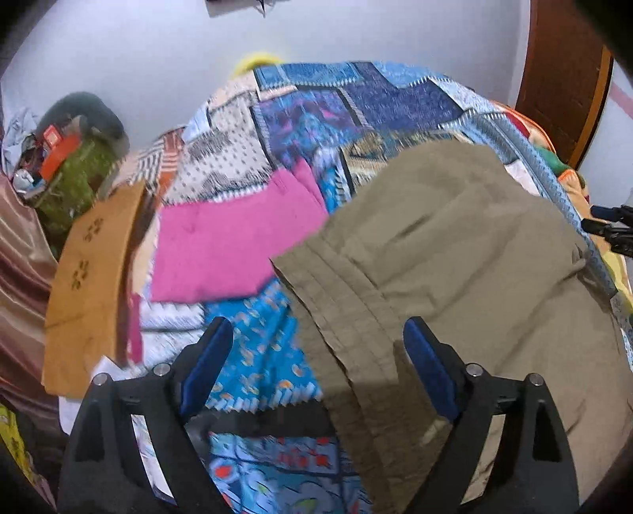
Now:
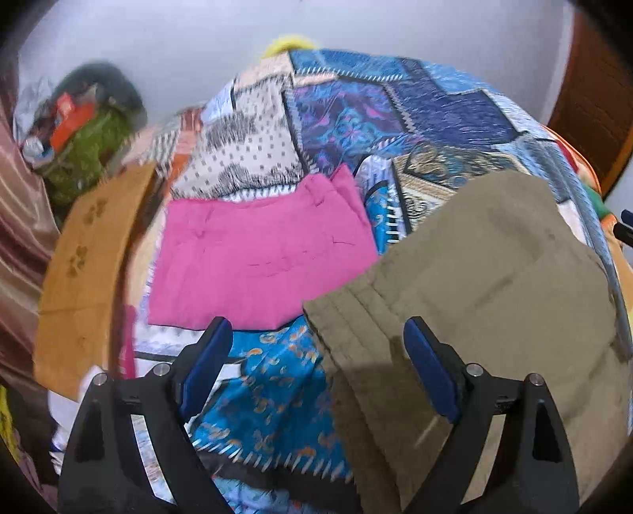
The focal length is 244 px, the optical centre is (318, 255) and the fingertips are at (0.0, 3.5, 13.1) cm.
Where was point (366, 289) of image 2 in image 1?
[317, 241]
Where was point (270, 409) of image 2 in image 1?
[254, 357]
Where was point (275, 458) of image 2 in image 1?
[260, 400]
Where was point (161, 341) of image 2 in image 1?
[163, 316]
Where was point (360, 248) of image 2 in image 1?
[316, 220]
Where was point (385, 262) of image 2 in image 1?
[331, 220]
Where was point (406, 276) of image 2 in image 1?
[348, 228]
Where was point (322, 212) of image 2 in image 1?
[286, 199]
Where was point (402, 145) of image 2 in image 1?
[348, 136]
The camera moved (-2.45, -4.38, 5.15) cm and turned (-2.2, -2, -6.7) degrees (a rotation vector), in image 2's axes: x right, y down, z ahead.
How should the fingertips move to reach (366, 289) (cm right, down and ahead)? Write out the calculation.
Match in image 1: (317, 241)
Lens distortion: small
Corrected for the turn = (317, 241) rotated by (2.2, 2, 6.7) degrees = (328, 232)
Parallax in y = 232 - 289 = -57 px
Pixels from centre = 232 - 255 = -23 px
Depth = (focal length × move down - pixels from centre × move ahead) / parallax = (244 × (-4.38) - (-23) × 5.15) / (-57) = (-1068.72 - (-118.45)) / (-57) = -950.27 / (-57) = 16.7 cm
Right of the camera = (x - centre x) × depth / focal length = (366 - 318) × 16.7 / 244 = 3.3 cm
Down from the camera = (y - centre y) × depth / focal length = (289 - 255) × 16.7 / 244 = 2.3 cm
From the fingertips = (right, down, depth) - fingertips = (3.3, 2.3, 16.7) - (0.0, 3.5, 13.1) = (3.3, -1.2, 3.6) cm
If I closed now, would that point be between the fingertips? no
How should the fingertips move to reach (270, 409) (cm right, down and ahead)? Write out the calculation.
Match in image 1: (254, 357)
Lens distortion: too large to triangulate
Depth by eye ≈ 16.2 cm
Right of the camera ≈ -3.8 cm
Down from the camera ≈ 12.2 cm
From the fingertips = (right, down, depth) - fingertips = (-3.8, 12.2, 16.2) - (0.0, 3.5, 13.1) = (-3.8, 8.7, 3.1) cm
If I closed now, would that point be between the fingertips? no
